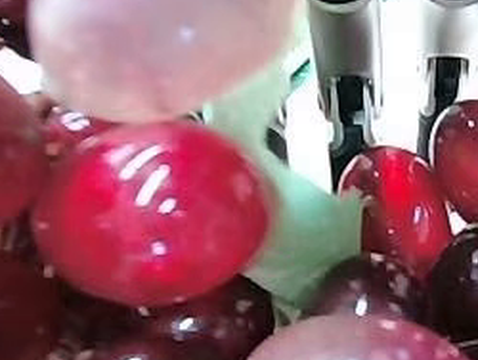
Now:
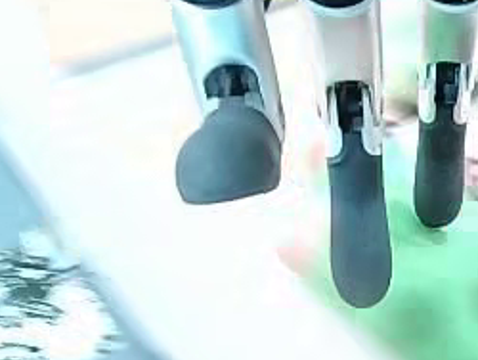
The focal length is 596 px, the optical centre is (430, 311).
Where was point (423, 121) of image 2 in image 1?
moved
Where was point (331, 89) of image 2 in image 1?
moved
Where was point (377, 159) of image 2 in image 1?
moved
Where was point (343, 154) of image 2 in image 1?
moved
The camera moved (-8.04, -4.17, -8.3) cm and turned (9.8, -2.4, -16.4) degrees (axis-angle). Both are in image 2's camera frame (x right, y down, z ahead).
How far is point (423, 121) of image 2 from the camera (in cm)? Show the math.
Match in image 1: it moved, so can't triangulate
Depth ≈ 16.6 cm
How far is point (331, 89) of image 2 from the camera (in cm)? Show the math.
Match in image 1: it moved, so can't triangulate
Depth ≈ 14.0 cm
